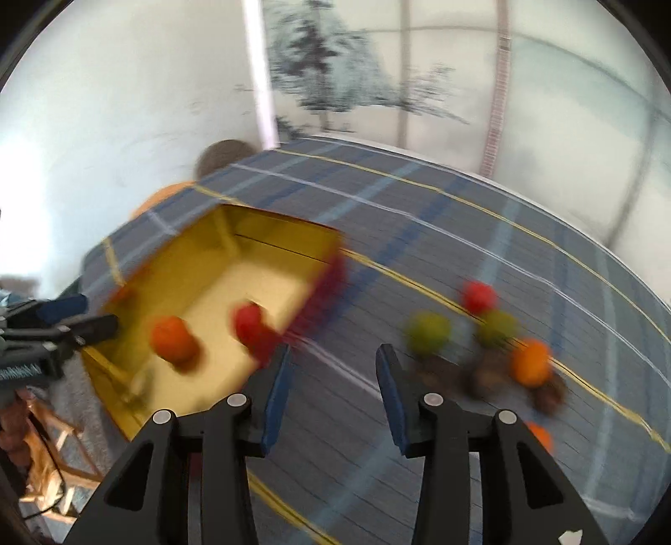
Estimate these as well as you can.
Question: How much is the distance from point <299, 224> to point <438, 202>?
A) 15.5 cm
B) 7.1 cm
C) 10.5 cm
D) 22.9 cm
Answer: D) 22.9 cm

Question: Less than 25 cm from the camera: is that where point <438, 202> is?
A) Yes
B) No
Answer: B) No

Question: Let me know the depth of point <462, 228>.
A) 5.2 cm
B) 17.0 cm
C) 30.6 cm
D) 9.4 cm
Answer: C) 30.6 cm

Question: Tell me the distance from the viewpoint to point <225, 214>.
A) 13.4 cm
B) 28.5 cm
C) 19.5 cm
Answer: B) 28.5 cm

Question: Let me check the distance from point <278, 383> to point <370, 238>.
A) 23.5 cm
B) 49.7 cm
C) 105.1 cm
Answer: A) 23.5 cm

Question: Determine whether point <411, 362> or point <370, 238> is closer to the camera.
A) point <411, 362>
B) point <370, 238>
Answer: A) point <411, 362>

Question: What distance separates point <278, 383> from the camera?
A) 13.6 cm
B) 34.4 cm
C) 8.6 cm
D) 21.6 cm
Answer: C) 8.6 cm

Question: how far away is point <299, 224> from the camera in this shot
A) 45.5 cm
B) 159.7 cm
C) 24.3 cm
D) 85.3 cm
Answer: C) 24.3 cm

